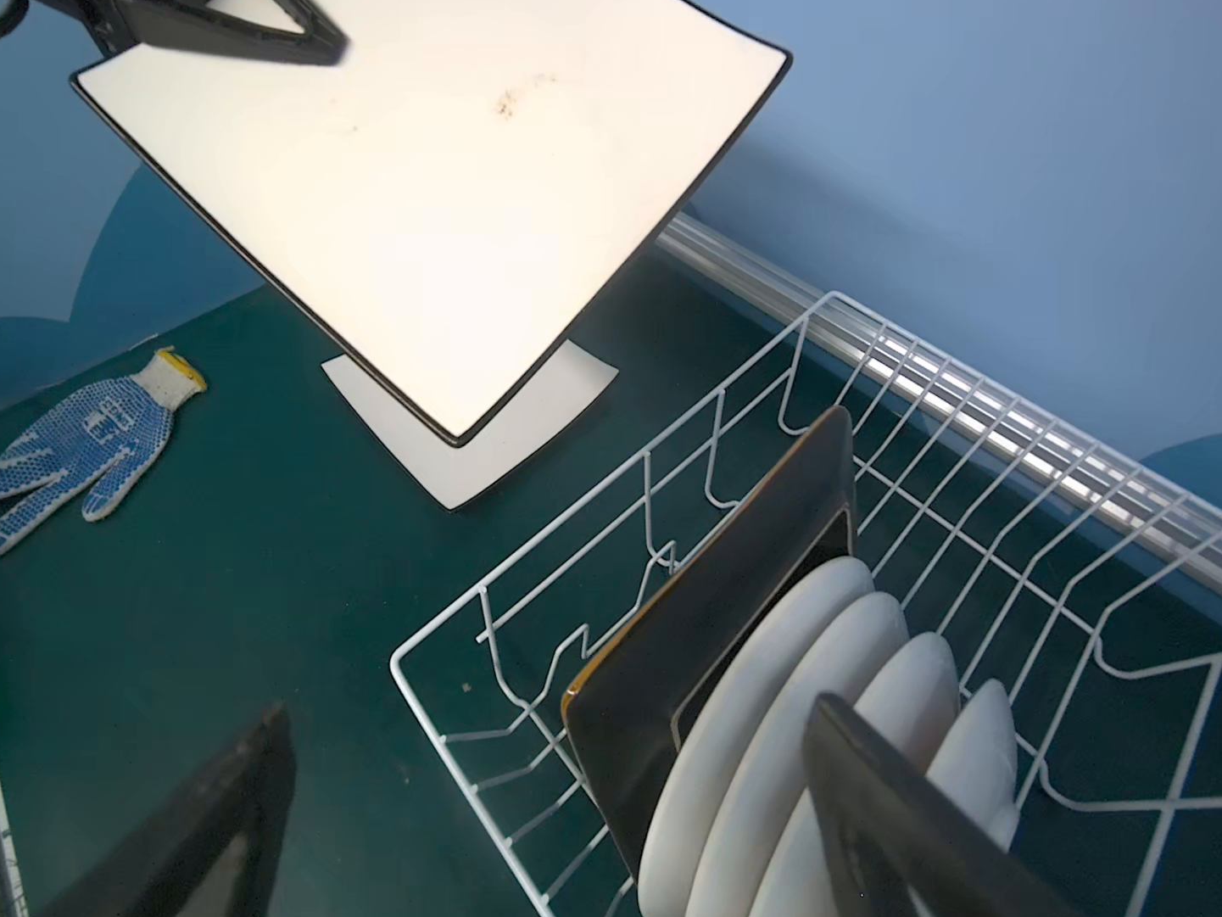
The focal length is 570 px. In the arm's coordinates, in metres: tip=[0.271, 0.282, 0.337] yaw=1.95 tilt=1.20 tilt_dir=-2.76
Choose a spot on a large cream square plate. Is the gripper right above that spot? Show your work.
Large cream square plate: at (421, 200)
Spot straight below the gripper: (524, 883)
Offset right in the image ≈ -0.045 m
Offset up in the image ≈ 0.191 m
Image right, in the arm's axes = (cos(yaw), sin(yaw)) = (cos(1.95), sin(1.95)) = (-0.370, 0.929)
Image up, in the arm's axes = (-sin(yaw), cos(yaw)) = (-0.929, -0.370)
Move = offset right × image right + offset up × image up = -0.045 × (-0.370, 0.929) + 0.191 × (-0.929, -0.370) = (-0.161, -0.112) m
New position = tip + move = (0.271, 0.282) + (-0.161, -0.112) = (0.110, 0.170) m
Length of the move = √((-0.161)² + (-0.112)²) = 0.196 m
Lined up (within 0.02 m)? 0.196 ≥ 0.02, so no
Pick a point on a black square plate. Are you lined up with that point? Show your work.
Black square plate: at (732, 606)
Spot straight below the gripper: (524, 883)
Offset right in the image ≈ 0.087 m
Offset up in the image ≈ 0.074 m
Image right, in the arm's axes = (cos(yaw), sin(yaw)) = (cos(1.95), sin(1.95)) = (-0.370, 0.929)
Image up, in the arm's axes = (-sin(yaw), cos(yaw)) = (-0.929, -0.370)
Move = offset right × image right + offset up × image up = 0.087 × (-0.370, 0.929) + 0.074 × (-0.929, -0.370) = (-0.101, 0.053) m
New position = tip + move = (0.271, 0.282) + (-0.101, 0.053) = (0.170, 0.335) m
Length of the move = √((-0.101)² + 0.053²) = 0.114 m
Lined up (within 0.02 m)? 0.114 ≥ 0.02, so no
